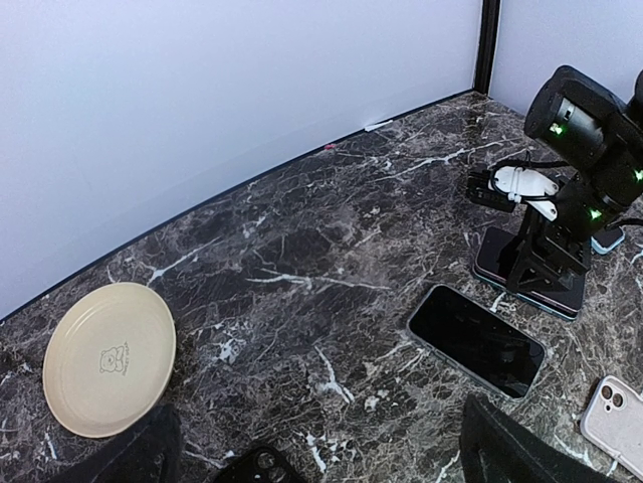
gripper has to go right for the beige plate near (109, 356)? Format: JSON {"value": false}
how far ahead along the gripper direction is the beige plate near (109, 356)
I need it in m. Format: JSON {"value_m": 0.202}
